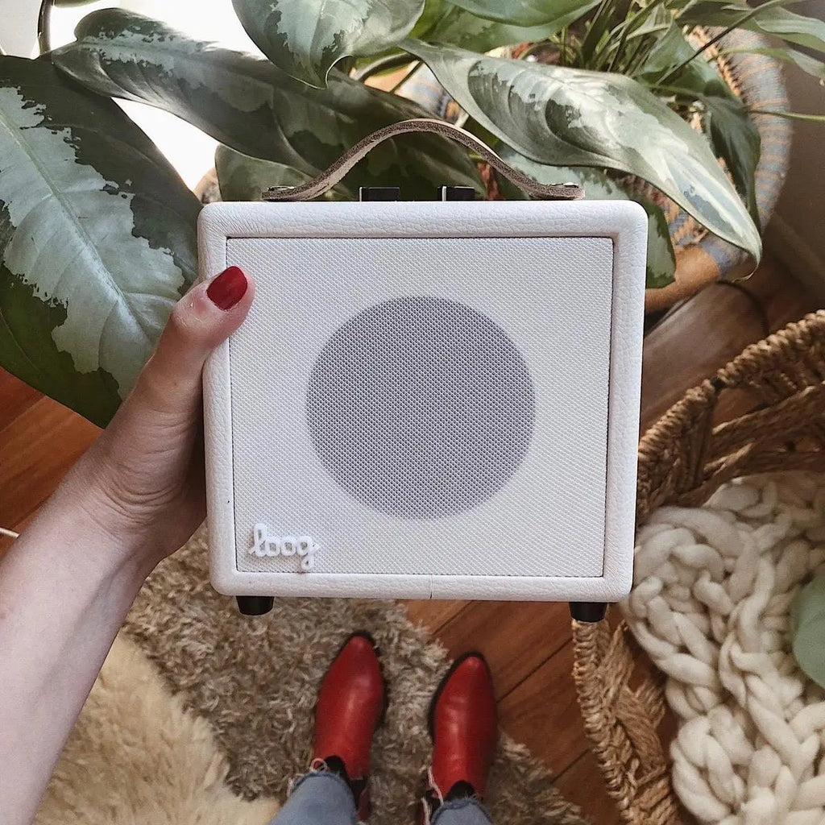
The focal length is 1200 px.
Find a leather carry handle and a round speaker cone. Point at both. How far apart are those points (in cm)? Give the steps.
Leather carry handle: at (419, 127), depth ≈ 48.2 cm
Round speaker cone: at (420, 407), depth ≈ 49.0 cm
Gap across the image ≈ 11.2 cm
Depth gap = 49.0 − 48.2 = 0.8 cm
Distance = √(gap across the image² + depth gap²) = √(11.2² + 0.8²) = 11.2 cm
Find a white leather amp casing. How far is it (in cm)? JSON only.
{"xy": [426, 399], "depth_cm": 48.9}
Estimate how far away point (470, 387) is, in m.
0.488
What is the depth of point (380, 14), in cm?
47.7
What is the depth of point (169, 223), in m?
0.536
